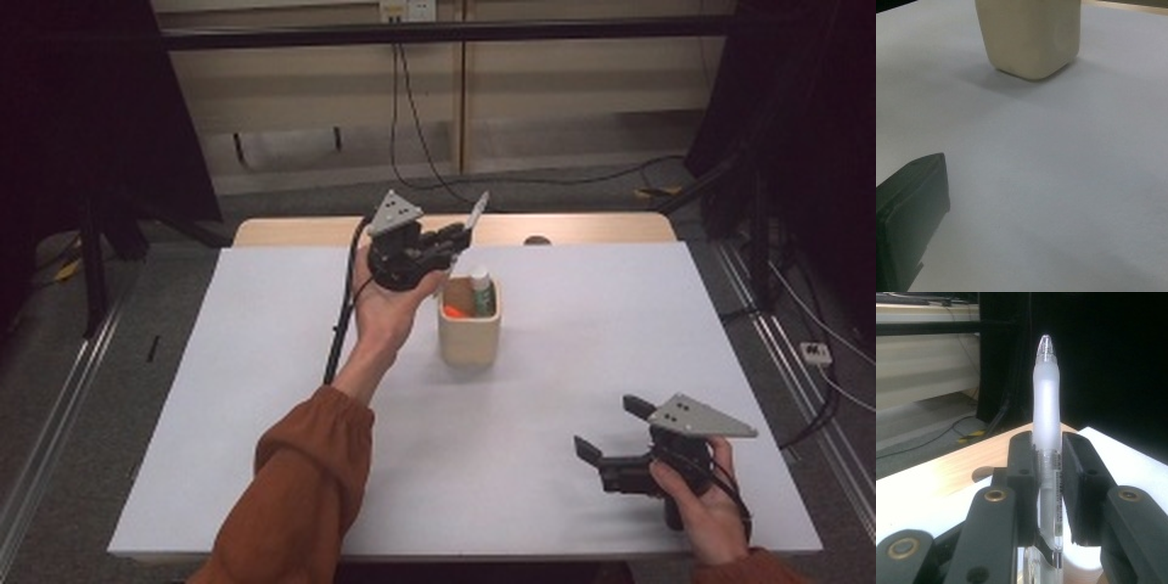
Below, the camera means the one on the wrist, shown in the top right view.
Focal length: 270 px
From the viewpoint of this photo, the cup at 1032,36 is 0.225 metres away.
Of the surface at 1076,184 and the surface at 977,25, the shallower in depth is the surface at 1076,184.
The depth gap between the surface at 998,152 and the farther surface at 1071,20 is 0.045 metres.
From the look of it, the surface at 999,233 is 0.148 metres from the camera.
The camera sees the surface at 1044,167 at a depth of 0.178 metres.
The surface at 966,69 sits 0.300 metres from the camera.
